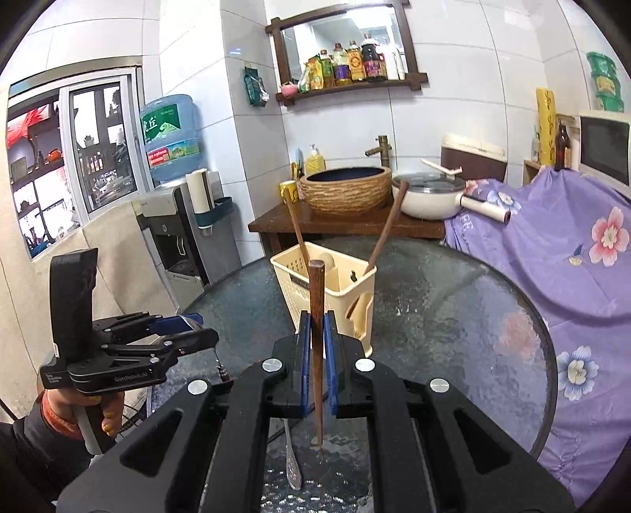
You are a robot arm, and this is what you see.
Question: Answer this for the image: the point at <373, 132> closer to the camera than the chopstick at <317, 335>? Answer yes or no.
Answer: no

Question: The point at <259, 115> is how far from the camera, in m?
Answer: Maybe 1.021 metres.

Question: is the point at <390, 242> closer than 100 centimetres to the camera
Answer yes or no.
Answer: yes

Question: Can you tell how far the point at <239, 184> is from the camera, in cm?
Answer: About 103.5 centimetres from the camera.

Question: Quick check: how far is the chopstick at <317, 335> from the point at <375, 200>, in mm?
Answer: Around 838 millimetres, point to point.

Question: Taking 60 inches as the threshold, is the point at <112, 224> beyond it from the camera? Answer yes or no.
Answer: no

